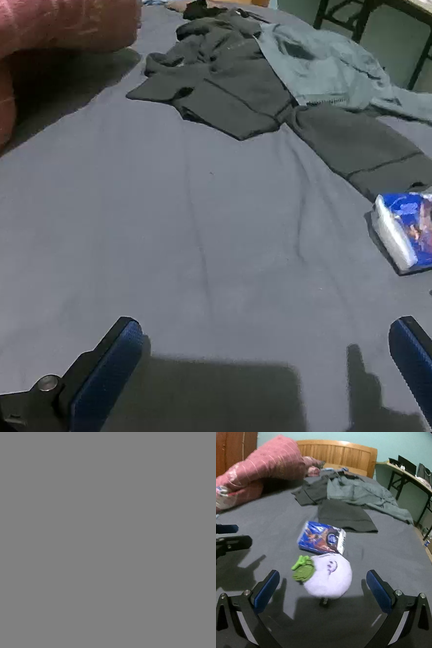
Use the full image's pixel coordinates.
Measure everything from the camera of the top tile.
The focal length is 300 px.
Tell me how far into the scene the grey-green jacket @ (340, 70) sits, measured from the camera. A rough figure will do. around 31 cm
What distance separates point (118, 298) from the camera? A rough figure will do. around 12 cm
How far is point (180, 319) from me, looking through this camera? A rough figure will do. around 11 cm
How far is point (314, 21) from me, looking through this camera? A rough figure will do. around 131 cm
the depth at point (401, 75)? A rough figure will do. around 162 cm
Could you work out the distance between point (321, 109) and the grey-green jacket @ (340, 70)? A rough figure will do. around 10 cm
